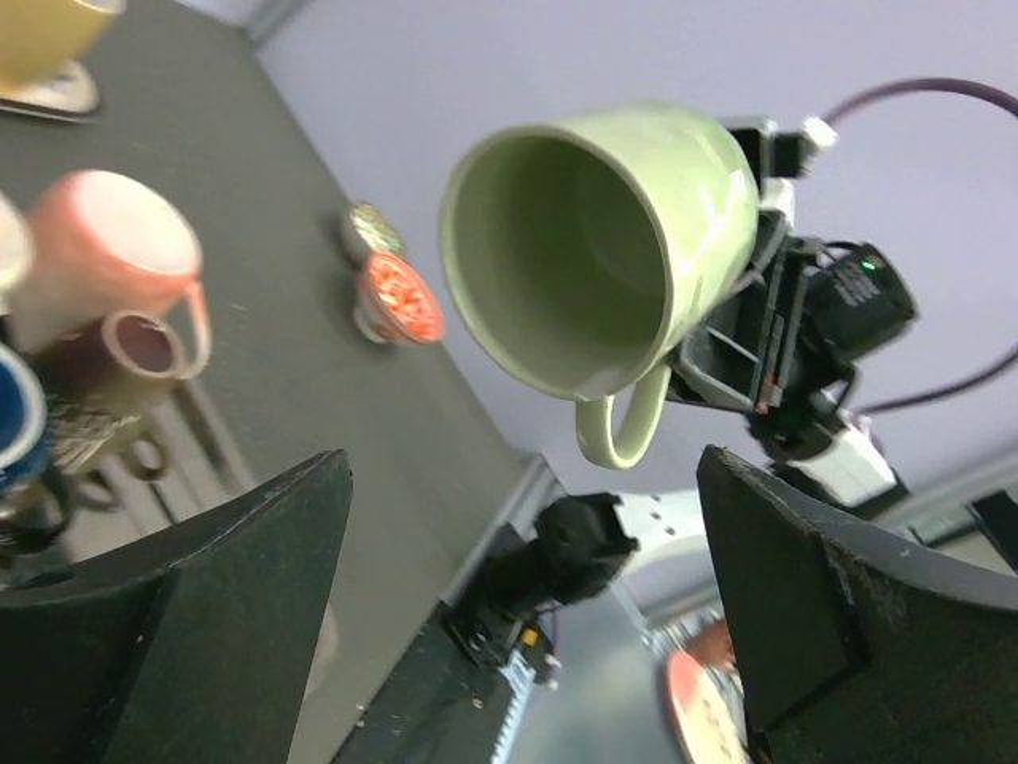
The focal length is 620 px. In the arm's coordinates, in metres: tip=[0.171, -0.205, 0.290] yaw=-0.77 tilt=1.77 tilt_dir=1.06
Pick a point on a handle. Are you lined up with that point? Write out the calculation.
Handle: pixel (616, 452)
Going straight down, the gripper lands: below the image
Gap right in the image ≈ 0.058 m
Gap up in the image ≈ 0.064 m
Image right, in the arm's axes = (cos(yaw), sin(yaw)) = (cos(-0.77), sin(-0.77)) = (0.718, -0.696)
Image up, in the arm's axes = (-sin(yaw), cos(yaw)) = (0.696, 0.718)
Move = gap right × image right + gap up × image up = 0.058 × (0.718, -0.696) + 0.064 × (0.696, 0.718) = (0.086, 0.006) m
New position = tip + move = (0.171, -0.205) + (0.086, 0.006) = (0.257, -0.199) m
Distance to move = √(0.086² + 0.006²) = 0.086 m
Lined up (within 0.02 m)? 0.086 ≥ 0.02, so no
